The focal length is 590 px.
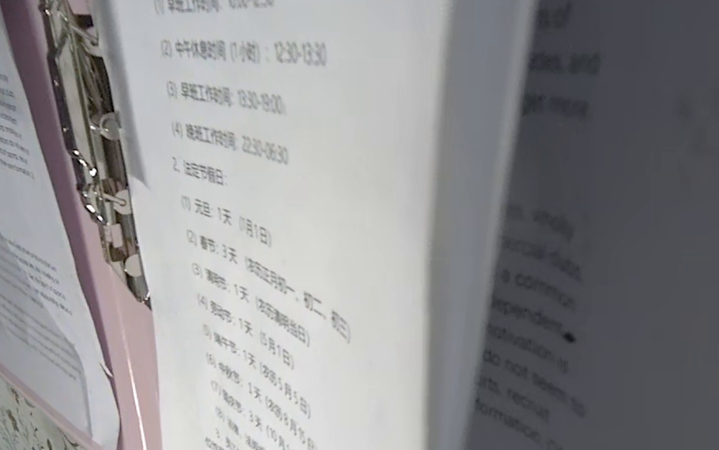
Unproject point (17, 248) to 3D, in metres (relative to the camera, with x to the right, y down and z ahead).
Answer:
(-0.169, 0.014, 0.319)

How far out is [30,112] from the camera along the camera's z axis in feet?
0.815

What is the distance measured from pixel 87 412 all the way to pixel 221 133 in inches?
9.00

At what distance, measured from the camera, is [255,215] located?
149mm

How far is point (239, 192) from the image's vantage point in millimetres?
153

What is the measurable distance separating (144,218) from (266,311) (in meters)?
0.067

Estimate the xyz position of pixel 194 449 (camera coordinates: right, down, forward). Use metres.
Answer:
(-0.062, 0.080, 0.222)

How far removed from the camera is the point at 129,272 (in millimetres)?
223

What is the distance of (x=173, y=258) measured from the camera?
195 millimetres

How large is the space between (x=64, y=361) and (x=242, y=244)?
0.209 metres

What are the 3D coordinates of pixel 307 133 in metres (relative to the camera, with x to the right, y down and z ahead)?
(-0.010, -0.016, 0.124)

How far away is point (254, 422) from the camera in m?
0.181

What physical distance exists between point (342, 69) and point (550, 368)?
63 mm

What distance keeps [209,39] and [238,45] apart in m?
0.013

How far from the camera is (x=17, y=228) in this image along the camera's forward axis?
309mm

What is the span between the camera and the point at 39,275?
30.5cm

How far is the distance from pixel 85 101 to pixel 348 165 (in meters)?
0.125

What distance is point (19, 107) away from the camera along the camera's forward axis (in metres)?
0.257
